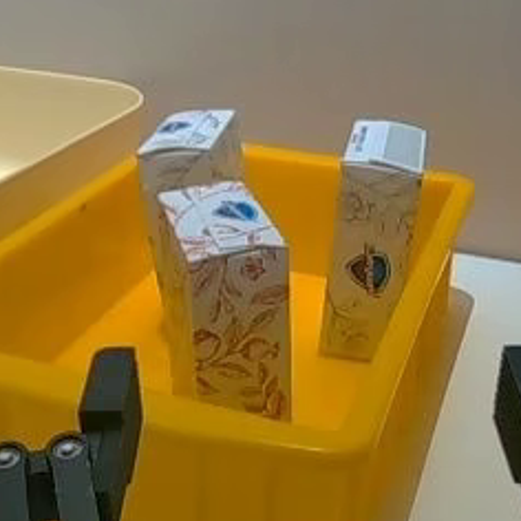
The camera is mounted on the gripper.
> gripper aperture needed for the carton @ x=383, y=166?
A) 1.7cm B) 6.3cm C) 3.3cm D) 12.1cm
C
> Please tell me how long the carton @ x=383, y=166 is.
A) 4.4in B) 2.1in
A
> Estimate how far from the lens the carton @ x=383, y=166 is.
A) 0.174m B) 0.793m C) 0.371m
C
